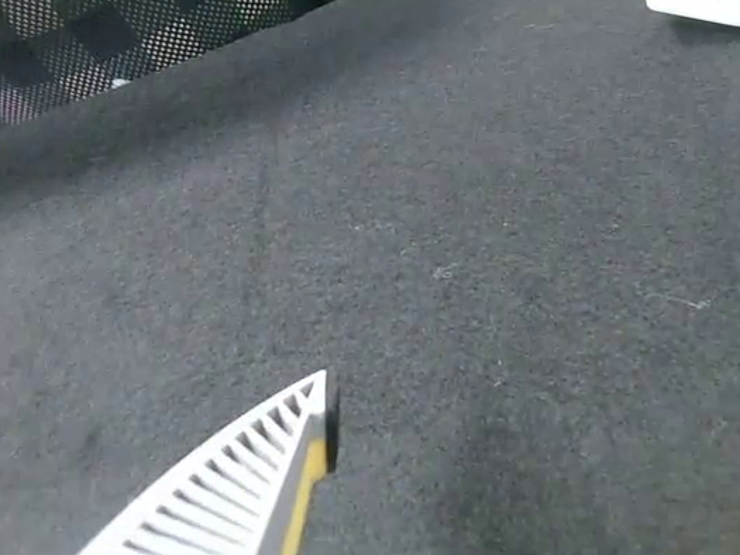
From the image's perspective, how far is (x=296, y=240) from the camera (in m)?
0.24

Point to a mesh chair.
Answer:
(100, 26)

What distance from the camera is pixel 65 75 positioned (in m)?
0.42

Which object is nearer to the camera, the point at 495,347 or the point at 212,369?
the point at 495,347

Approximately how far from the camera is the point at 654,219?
0.19 m

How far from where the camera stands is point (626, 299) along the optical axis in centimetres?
17.2

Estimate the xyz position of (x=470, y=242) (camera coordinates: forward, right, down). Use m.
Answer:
(0.206, 0.032, -0.011)

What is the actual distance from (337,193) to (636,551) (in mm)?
162

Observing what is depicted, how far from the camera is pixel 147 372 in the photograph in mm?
215

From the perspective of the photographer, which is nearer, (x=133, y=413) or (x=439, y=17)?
(x=133, y=413)

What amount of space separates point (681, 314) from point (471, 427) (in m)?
0.06

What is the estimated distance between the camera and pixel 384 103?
11.08 inches

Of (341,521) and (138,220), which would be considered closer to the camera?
(341,521)

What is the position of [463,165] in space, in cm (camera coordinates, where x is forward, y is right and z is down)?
(23.4, 3.4, -4.1)

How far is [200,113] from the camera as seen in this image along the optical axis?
1.099ft

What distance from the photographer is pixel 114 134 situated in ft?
1.16

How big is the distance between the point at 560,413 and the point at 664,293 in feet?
0.15

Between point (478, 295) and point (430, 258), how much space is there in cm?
2.4
